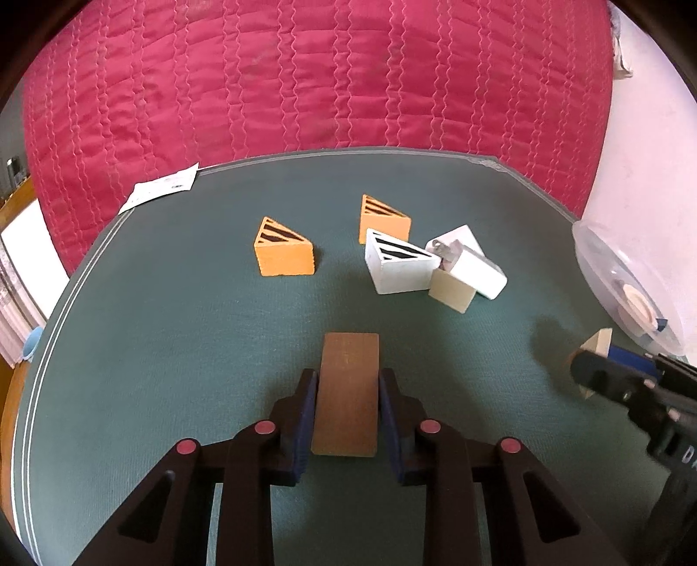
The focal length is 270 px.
The longest visible dimension of the pale cube is 3.2 centimetres.
The distance from the pale cube at (451, 290) to the white charger at (473, 270) is 2.0 centimetres.
The white striped wedge at (399, 266) and the white paper at (161, 192) are 40.3 centimetres apart.
Comparing the white charger with the white paper, the object at greater depth is the white paper.
The picture puts the brown wooden block at a depth of 11.4 centimetres.
